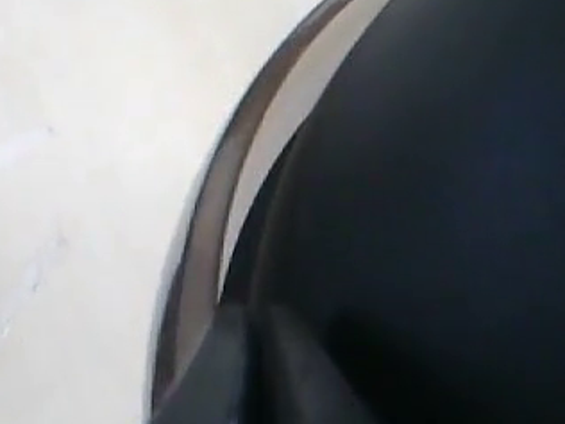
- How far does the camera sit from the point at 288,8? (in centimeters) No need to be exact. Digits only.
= 61
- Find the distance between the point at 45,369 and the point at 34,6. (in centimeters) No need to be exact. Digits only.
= 28
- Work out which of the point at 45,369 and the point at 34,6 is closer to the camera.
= point at 45,369
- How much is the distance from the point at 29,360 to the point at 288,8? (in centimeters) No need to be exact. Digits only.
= 29
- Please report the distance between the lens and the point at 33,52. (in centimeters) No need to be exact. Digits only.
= 63
